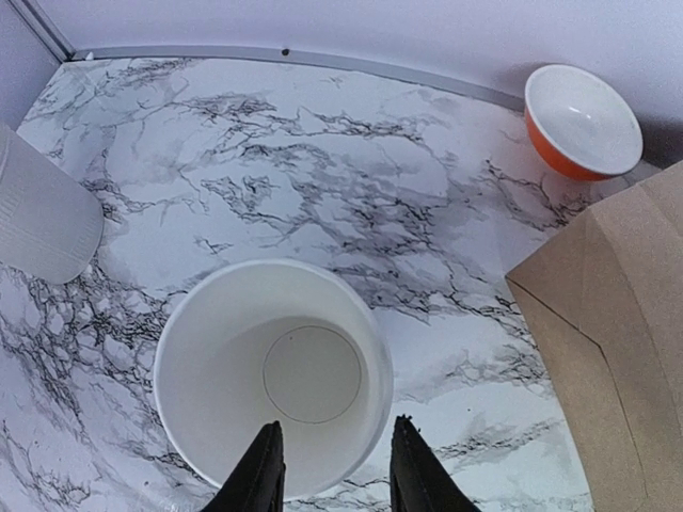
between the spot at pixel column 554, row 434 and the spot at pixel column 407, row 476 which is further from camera the spot at pixel column 554, row 434
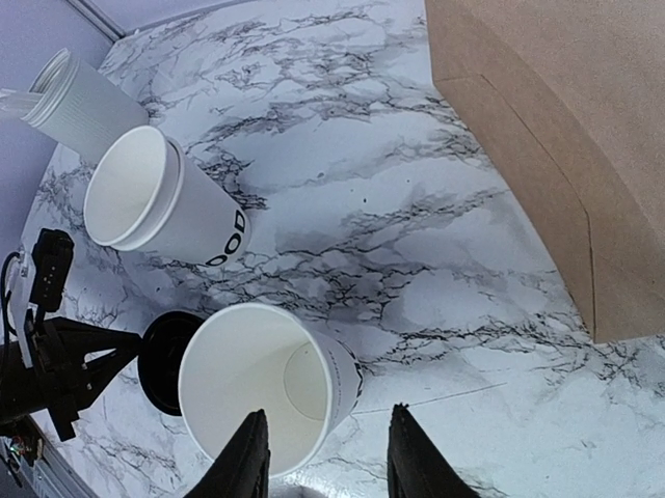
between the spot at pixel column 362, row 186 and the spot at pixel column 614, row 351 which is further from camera the spot at pixel column 362, row 186
